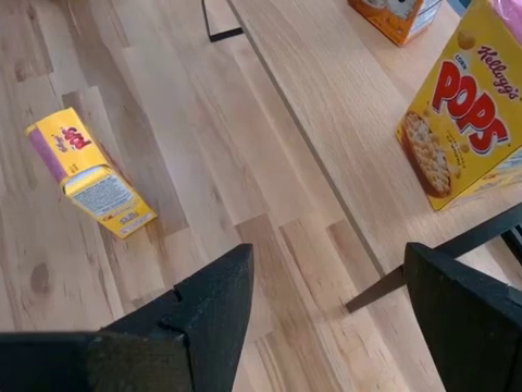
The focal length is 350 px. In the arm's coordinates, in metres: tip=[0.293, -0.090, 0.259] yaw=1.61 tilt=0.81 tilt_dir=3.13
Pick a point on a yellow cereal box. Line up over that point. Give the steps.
Yellow cereal box: at (94, 185)
Going straight down, the gripper lands at: (294, 331)
Gap right in the picture ≈ -0.165 m
Gap up in the picture ≈ 0.095 m
Picture right, in the arm's axes = (cos(yaw), sin(yaw)) = (cos(1.61), sin(1.61)) = (-0.039, 0.999)
Picture up, in the arm's axes = (-sin(yaw), cos(yaw)) = (-0.999, -0.039)
Move = gap right * picture right + gap up * picture up = -0.165 * (-0.039, 0.999) + 0.095 * (-0.999, -0.039) = (-0.088, -0.169) m
Goal = tip + move = (0.293, -0.090) + (-0.088, -0.169) = (0.205, -0.259) m
Length of the move = sqrt((-0.088)^2 + (-0.169)^2) = 0.191 m
Already lined up (within 0.02 m)? 0.191 >= 0.02, so no
